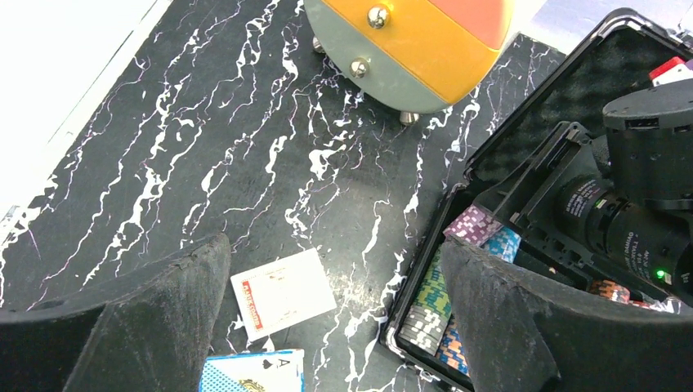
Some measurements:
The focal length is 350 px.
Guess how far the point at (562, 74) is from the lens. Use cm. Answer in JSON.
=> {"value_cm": 29.9}
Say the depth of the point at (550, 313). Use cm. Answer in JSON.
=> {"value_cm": 7.3}
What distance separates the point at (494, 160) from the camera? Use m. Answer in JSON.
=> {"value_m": 0.393}
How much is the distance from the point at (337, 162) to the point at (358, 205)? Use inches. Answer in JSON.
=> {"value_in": 2.3}
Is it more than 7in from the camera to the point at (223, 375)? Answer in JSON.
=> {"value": true}
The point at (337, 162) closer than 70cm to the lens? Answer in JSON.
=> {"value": true}
